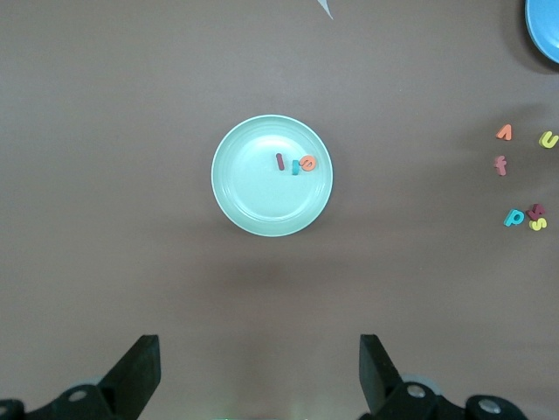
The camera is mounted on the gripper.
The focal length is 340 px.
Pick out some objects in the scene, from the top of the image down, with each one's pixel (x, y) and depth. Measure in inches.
mint green plate: [253, 182], 22.4 in
red letter: [537, 211], 22.9 in
blue letter: [515, 217], 23.1 in
yellow letter: [541, 223], 23.1 in

